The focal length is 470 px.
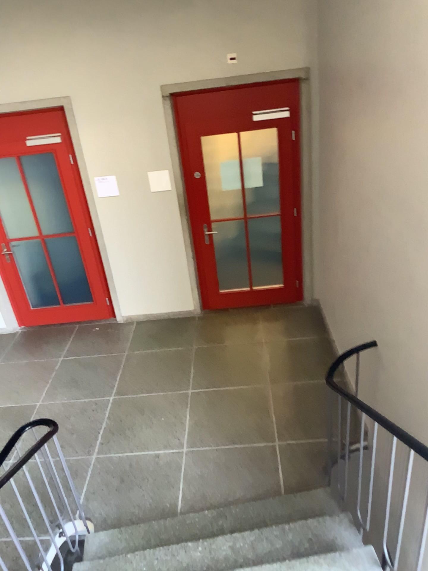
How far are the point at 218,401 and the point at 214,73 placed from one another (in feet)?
9.62

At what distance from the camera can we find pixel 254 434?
3789 millimetres

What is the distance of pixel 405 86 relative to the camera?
2189 millimetres

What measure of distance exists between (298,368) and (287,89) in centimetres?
260

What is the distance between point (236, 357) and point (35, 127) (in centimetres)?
298

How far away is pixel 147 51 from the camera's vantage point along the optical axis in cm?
420

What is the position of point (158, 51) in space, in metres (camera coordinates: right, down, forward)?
(-0.50, -2.06, 4.20)

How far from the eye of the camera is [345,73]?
3270mm

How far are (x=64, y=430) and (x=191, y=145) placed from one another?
287 centimetres

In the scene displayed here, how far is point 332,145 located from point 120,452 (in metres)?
3.02

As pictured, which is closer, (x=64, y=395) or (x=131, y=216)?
(x=64, y=395)

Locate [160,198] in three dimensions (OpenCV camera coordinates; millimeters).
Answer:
(-555, -871, 4832)

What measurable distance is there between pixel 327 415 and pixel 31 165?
12.1 feet

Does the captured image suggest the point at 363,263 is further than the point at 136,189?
No

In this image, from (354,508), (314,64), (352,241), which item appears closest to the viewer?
(354,508)

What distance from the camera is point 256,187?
4.88 meters

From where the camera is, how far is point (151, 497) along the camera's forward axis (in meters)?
3.34

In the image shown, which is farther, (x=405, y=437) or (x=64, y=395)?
(x=64, y=395)

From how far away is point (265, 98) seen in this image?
4.44 meters

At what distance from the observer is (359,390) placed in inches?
138

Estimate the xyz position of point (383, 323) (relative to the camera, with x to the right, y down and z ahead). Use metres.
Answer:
(1.03, 0.24, 2.89)

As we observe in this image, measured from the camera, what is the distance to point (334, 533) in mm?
2641

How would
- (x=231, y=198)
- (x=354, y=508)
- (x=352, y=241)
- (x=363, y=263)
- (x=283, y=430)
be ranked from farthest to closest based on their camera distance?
(x=231, y=198) > (x=283, y=430) > (x=352, y=241) > (x=363, y=263) > (x=354, y=508)
